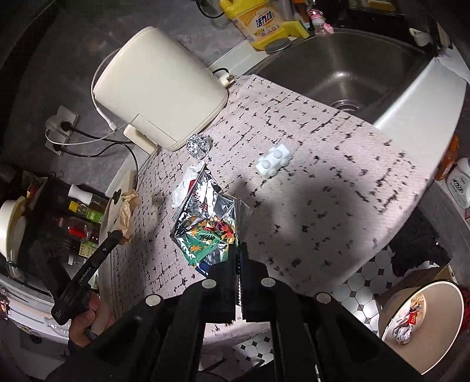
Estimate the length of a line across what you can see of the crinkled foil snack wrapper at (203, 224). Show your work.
Real span ~ 6.1 cm
Edge pixels: (180, 249), (231, 195)
Span in the image = sqrt((231 - 180)**2 + (249 - 195)**2) = 74 px
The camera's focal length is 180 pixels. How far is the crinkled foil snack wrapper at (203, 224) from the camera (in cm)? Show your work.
Distance = focal length * real span / span in the image = 180 * 6.1 / 74 = 14.8 cm
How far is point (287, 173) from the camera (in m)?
0.202
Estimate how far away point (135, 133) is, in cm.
39.1
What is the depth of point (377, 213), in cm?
12.5
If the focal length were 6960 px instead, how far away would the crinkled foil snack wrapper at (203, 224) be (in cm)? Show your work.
Distance = focal length * real span / span in the image = 6960 * 6.1 / 74 = 573.7 cm
